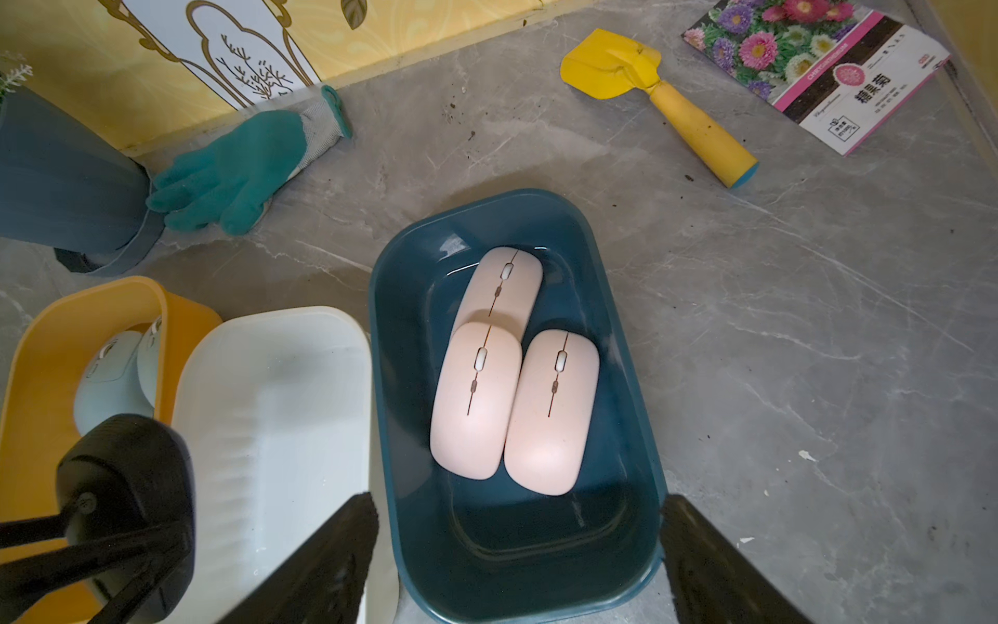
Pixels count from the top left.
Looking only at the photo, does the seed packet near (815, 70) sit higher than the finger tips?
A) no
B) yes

B

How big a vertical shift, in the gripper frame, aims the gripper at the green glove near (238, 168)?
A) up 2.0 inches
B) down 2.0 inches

A

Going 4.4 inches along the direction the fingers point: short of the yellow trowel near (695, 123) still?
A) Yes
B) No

A

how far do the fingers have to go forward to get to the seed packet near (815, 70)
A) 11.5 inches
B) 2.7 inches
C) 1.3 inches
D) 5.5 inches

A

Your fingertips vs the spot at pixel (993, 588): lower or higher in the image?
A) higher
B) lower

A

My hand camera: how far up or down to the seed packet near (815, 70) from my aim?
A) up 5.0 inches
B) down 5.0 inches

A

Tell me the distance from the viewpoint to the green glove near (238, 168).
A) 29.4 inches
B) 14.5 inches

B

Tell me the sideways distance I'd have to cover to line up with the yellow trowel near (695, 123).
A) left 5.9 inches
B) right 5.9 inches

B

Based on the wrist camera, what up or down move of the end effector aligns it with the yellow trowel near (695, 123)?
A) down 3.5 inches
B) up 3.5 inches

B

